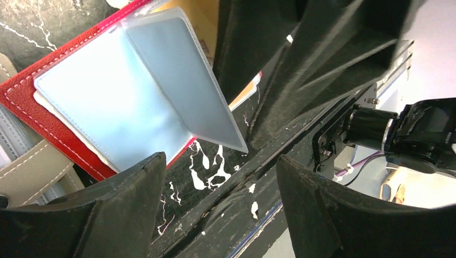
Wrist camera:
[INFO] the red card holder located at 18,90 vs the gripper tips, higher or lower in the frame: higher
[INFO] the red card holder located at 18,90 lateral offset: left: 9.0 cm
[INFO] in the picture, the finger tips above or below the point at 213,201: above
